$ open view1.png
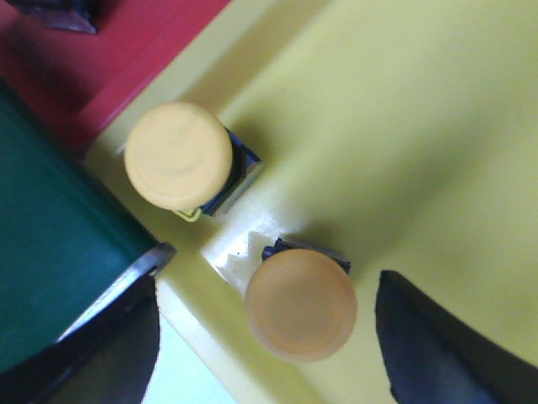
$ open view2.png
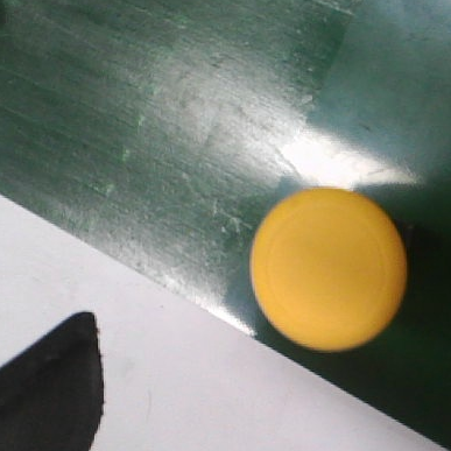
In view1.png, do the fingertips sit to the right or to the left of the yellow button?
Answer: Right
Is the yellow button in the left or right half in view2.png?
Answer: Right
